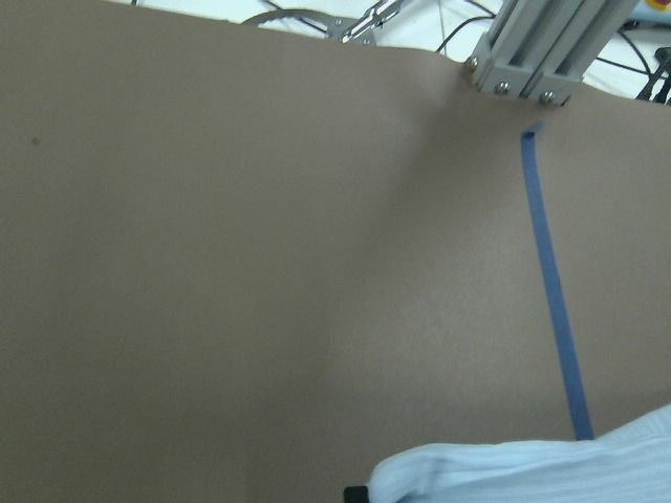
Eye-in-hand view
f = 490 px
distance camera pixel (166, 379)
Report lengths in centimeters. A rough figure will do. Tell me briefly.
The distance from the camera to pixel (166, 379) is 20 cm.
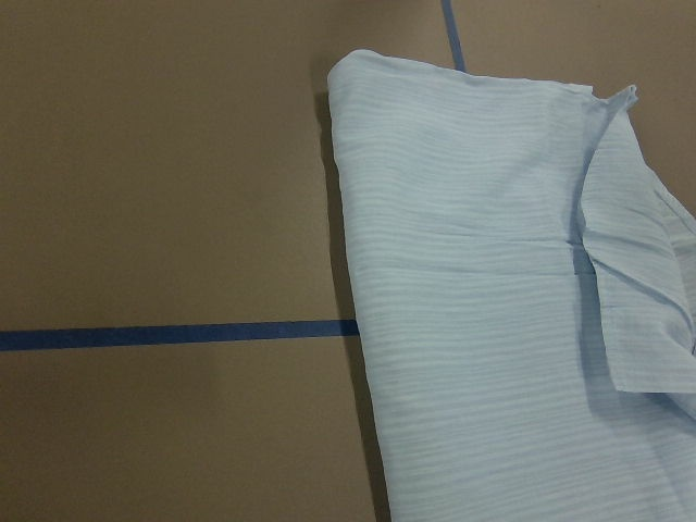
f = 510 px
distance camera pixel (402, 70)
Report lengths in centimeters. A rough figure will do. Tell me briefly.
The distance from the camera to pixel (402, 70) is 37 cm.
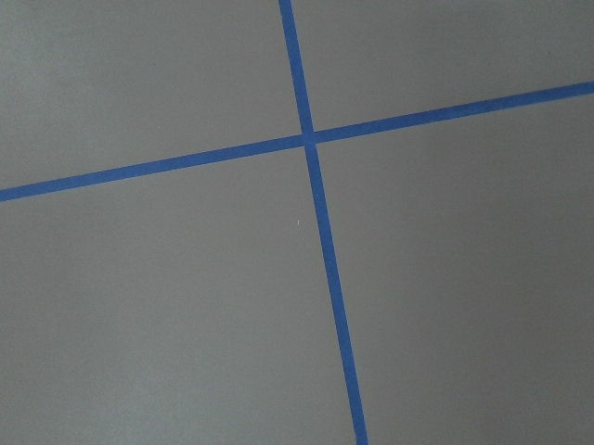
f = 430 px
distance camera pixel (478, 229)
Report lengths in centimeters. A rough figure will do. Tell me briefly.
The distance from the camera to pixel (478, 229) is 36 cm.
